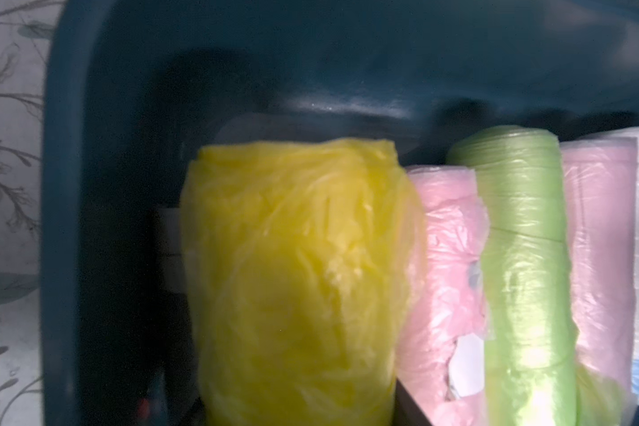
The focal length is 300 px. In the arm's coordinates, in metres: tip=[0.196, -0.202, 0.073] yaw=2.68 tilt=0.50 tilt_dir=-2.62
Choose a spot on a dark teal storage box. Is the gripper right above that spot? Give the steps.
Dark teal storage box: at (413, 49)
Where the gripper would land: (269, 325)
Gap right in the picture ≈ 0.053 m
Gap up in the picture ≈ 0.112 m
Picture right, in the arm's axes = (cos(yaw), sin(yaw)) = (cos(2.68), sin(2.68)) = (-0.895, 0.445)
Picture up, in the arm's axes = (-sin(yaw), cos(yaw)) = (-0.445, -0.895)
Move = gap right · picture right + gap up · picture up = 0.053 · (-0.895, 0.445) + 0.112 · (-0.445, -0.895) = (-0.097, -0.077) m
Goal = tip + move = (0.196, -0.202) + (-0.097, -0.077) = (0.099, -0.279) m
Length of the move = √((-0.097)² + (-0.077)²) = 0.124 m
Lined up (within 0.02 m)? 0.124 ≥ 0.02, so no
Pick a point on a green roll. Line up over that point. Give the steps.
Green roll: at (556, 407)
Where the gripper would land: (269, 325)
Gap right in the picture ≈ 0.110 m
Gap up in the picture ≈ -0.025 m
Picture right, in the arm's axes = (cos(yaw), sin(yaw)) = (cos(2.68), sin(2.68)) = (-0.895, 0.445)
Picture up, in the arm's axes = (-sin(yaw), cos(yaw)) = (-0.445, -0.895)
Move = gap right · picture right + gap up · picture up = 0.110 · (-0.895, 0.445) + (-0.025) · (-0.445, -0.895) = (-0.087, 0.071) m
Goal = tip + move = (0.196, -0.202) + (-0.087, 0.071) = (0.109, -0.131) m
Length of the move = √((-0.087)² + 0.071²) = 0.112 m
Lined up before the move (within 0.02 m)? 0.112 ≥ 0.02, so no
